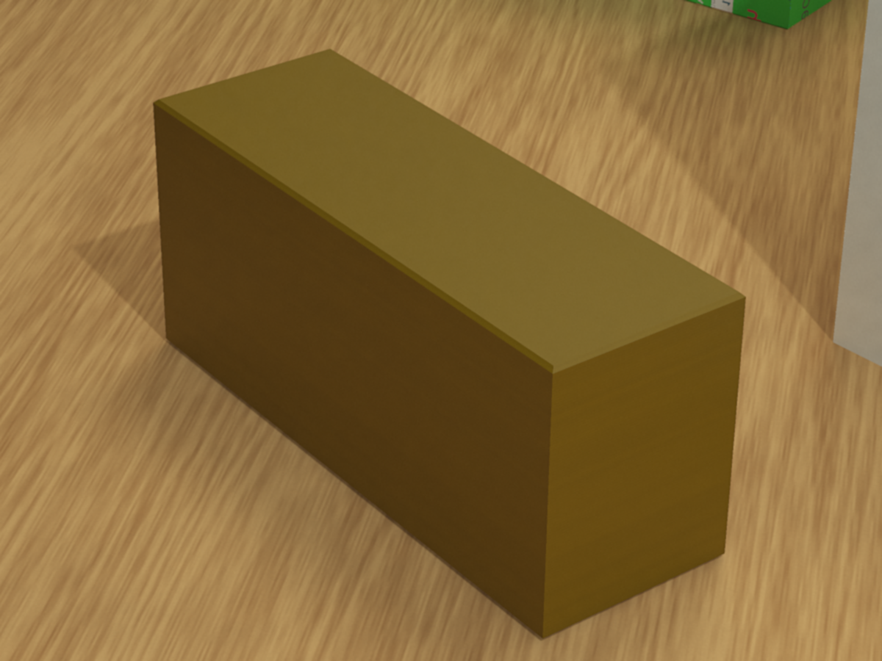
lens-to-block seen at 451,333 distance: 0.469m
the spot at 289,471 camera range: 0.525m
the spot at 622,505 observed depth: 0.473m
